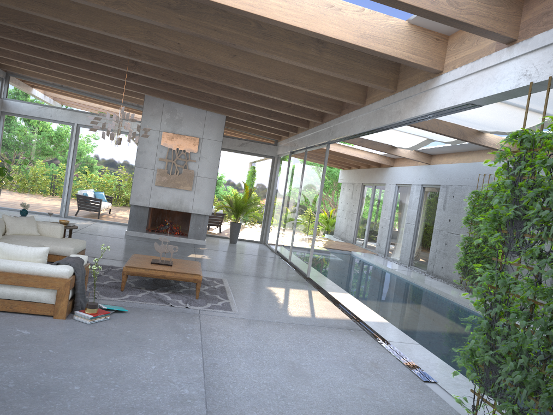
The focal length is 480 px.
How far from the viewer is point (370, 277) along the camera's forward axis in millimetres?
11649

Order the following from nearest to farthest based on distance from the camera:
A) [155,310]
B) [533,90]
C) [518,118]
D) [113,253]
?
1. [533,90]
2. [155,310]
3. [518,118]
4. [113,253]

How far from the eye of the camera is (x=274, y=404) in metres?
3.72

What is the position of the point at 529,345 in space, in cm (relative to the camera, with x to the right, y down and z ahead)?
(174, 95, 334)

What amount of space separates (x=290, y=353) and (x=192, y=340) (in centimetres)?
101

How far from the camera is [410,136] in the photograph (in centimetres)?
1201

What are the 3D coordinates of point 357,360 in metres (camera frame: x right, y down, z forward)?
(0.85, 1.60, 5.07)

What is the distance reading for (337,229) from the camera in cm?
2154

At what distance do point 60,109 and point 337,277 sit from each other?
899cm

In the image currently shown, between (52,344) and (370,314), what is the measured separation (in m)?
4.59

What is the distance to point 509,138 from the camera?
12.2 feet

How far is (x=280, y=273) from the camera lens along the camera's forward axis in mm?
9839

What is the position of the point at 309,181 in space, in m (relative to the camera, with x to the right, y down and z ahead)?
(0.73, -0.59, 10.80)

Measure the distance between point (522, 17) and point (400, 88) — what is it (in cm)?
224

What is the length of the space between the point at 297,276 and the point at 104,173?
7148 millimetres

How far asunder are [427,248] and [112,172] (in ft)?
30.3

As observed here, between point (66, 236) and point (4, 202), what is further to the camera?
point (4, 202)

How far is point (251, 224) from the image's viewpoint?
13365 mm

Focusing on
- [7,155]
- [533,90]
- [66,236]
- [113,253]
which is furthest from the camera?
[7,155]

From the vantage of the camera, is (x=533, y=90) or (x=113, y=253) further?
(x=113, y=253)

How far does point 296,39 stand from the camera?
5.99 m

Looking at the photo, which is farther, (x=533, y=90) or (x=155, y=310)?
(x=155, y=310)

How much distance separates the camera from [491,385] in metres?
3.64
